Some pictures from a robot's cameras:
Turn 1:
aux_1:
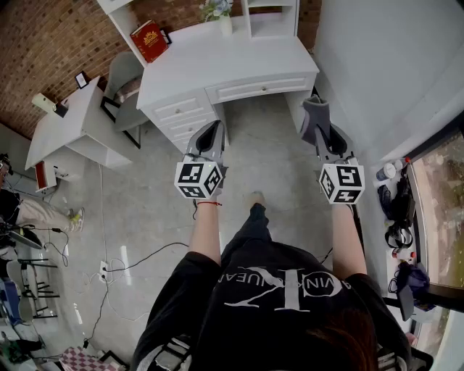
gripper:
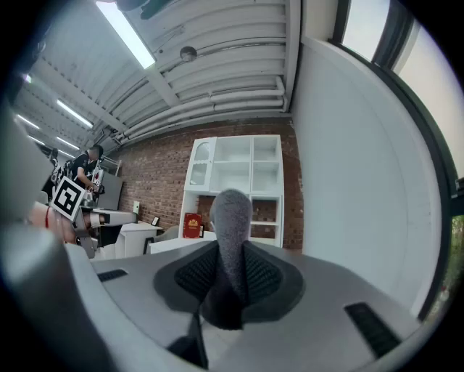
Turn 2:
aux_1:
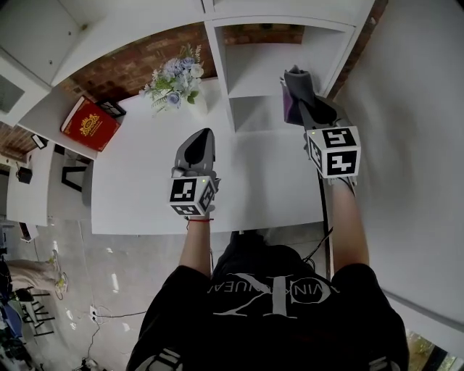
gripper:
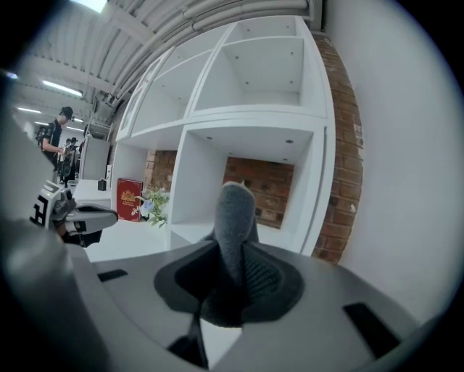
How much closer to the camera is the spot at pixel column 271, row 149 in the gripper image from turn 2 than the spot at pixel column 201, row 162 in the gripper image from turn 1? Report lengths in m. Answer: 0.92
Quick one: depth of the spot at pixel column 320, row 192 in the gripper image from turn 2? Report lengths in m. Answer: 0.13
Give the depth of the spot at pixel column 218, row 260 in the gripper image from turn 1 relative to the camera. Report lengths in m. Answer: 0.10
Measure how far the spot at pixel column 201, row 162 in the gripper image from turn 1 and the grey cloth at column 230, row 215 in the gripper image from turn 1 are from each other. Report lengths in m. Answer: 1.15
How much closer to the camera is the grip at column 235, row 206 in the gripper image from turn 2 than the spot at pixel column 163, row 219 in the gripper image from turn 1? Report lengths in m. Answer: 1.34
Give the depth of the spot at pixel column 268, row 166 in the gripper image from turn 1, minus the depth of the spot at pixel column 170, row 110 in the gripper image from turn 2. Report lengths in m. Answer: 0.59
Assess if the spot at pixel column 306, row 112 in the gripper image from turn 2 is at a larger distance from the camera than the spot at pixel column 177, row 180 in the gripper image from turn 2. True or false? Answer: false
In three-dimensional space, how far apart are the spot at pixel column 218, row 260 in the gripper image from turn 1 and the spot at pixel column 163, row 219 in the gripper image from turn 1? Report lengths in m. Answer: 1.75
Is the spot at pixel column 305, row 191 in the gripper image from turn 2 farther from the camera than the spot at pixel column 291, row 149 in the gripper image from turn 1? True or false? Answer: false
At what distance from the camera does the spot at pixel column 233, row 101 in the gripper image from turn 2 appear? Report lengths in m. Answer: 0.37
